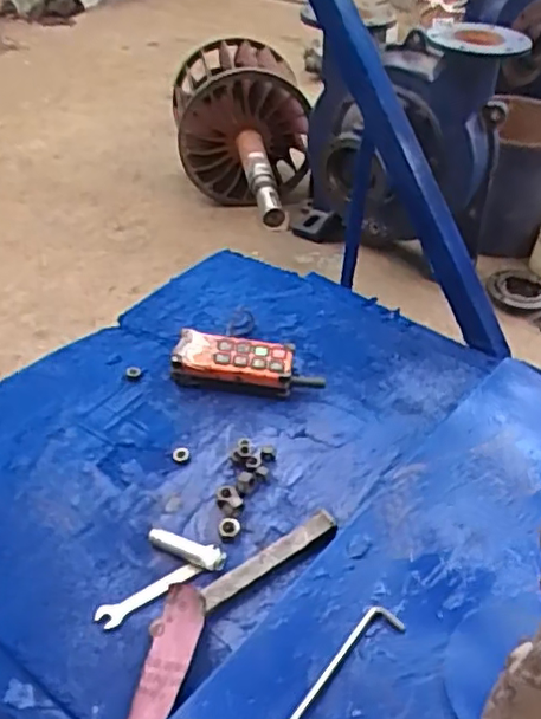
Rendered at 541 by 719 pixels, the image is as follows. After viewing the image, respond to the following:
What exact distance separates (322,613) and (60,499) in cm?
32.5

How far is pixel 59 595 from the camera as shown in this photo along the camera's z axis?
749 mm

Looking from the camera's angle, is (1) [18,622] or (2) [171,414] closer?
(1) [18,622]

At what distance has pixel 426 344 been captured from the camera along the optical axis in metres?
1.07

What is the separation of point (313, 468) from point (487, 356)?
346 millimetres

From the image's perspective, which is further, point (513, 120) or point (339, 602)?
point (513, 120)

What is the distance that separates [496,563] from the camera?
0.78 meters

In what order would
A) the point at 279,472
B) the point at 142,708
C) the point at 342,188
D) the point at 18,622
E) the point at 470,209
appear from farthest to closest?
1. the point at 470,209
2. the point at 342,188
3. the point at 279,472
4. the point at 18,622
5. the point at 142,708

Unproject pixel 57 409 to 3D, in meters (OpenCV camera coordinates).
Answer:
(-0.270, 0.064, 0.939)

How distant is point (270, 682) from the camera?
668 millimetres

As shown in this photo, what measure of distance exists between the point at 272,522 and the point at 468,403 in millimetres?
310

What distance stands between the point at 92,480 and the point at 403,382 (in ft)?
1.42

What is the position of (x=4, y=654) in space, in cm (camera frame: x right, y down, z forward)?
(-25.7, 28.5, 71.3)

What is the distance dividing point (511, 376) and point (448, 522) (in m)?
0.27

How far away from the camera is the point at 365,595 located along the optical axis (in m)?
0.73

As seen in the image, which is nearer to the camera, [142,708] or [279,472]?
[142,708]

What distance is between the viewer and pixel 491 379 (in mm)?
967

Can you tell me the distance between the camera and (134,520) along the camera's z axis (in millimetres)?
818

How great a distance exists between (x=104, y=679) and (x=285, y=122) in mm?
1296

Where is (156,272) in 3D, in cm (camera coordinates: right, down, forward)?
(-24.0, -18.4, 156.1)

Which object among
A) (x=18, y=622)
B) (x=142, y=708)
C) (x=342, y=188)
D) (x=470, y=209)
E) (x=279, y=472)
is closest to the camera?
(x=142, y=708)

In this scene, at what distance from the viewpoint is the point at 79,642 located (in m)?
0.71

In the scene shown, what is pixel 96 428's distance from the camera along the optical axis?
3.004 feet
